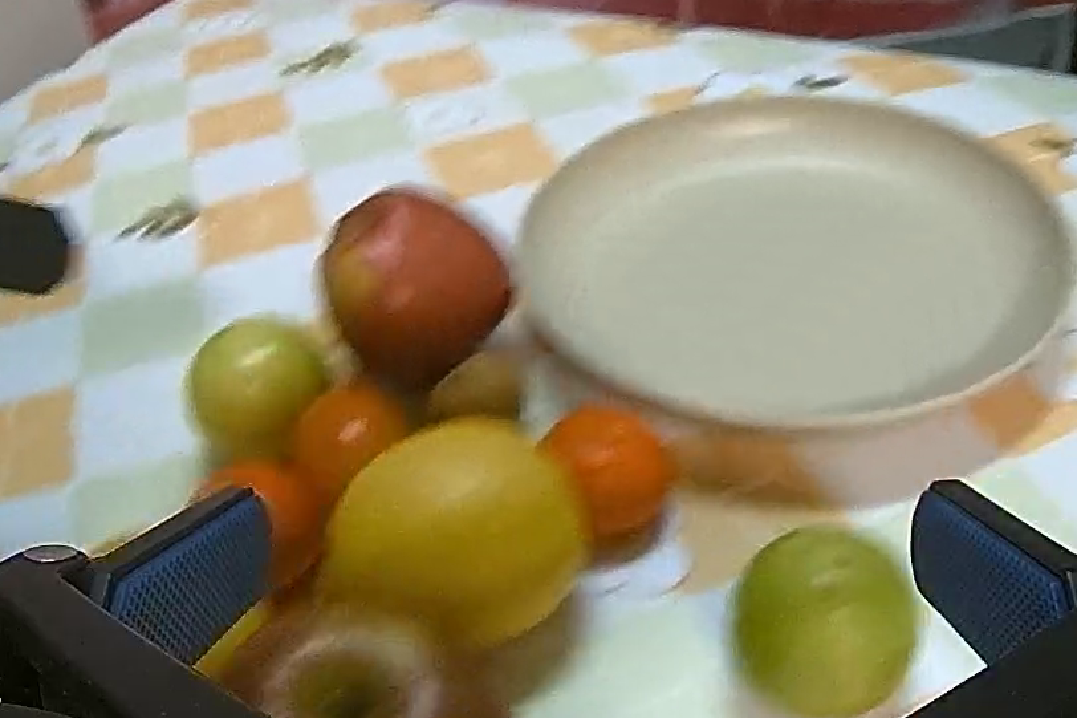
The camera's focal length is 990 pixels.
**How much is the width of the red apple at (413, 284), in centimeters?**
5.6 cm

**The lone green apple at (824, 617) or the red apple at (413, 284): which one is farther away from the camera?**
the red apple

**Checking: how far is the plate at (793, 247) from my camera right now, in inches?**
14.3 in

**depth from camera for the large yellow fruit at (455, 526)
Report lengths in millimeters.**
217 mm

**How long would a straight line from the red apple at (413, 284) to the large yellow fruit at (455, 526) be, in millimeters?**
95 mm

